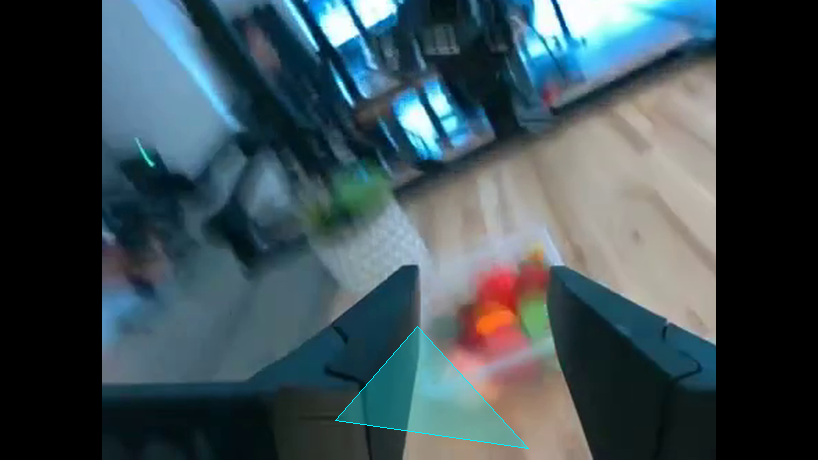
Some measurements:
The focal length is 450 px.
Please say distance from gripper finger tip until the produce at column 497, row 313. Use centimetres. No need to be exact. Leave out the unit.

33

